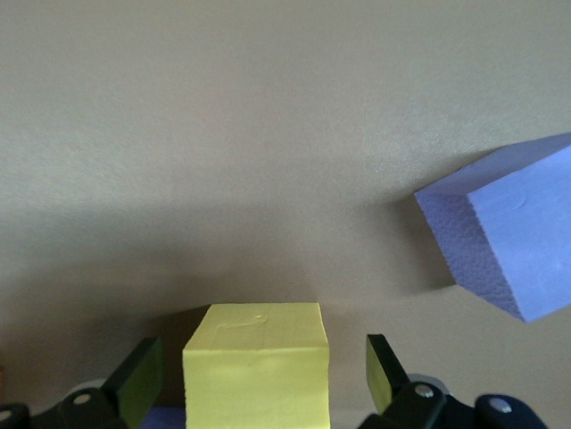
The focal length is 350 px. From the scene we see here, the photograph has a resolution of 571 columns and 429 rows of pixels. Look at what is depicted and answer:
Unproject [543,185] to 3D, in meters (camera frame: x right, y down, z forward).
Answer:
(0.102, -0.012, 0.136)

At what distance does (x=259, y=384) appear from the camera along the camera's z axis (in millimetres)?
135

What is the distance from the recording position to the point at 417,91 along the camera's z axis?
0.625 ft

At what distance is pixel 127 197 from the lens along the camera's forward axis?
19.6 cm

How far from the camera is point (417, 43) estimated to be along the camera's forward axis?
189 millimetres

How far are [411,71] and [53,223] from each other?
0.726ft

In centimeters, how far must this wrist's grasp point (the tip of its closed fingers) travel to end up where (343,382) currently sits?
7.0

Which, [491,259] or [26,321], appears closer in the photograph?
[491,259]

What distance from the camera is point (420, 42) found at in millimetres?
189

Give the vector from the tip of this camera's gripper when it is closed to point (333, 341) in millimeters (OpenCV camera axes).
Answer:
(37, 13, 37)

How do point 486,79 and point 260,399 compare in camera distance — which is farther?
point 486,79

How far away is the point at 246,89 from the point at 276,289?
0.371ft

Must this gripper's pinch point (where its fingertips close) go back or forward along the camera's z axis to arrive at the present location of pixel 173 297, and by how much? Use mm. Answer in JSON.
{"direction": "forward", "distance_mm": 35}

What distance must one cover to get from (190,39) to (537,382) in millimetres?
281

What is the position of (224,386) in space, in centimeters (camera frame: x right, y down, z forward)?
(-2.5, 6.7, 13.6)

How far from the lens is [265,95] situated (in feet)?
0.628

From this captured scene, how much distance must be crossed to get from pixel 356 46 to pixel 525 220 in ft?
0.401

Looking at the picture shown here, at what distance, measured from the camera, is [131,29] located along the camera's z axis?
190 millimetres

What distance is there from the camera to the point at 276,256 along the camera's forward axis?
0.196 metres

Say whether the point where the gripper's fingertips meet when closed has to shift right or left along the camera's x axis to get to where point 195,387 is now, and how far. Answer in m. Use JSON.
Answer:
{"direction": "left", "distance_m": 0.026}

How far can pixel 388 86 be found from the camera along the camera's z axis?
191 millimetres

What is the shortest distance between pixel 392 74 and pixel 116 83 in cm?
15.4

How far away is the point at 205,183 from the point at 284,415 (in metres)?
0.122

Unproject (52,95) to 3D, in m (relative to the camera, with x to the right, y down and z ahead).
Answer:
(-0.133, -0.068, 0.193)
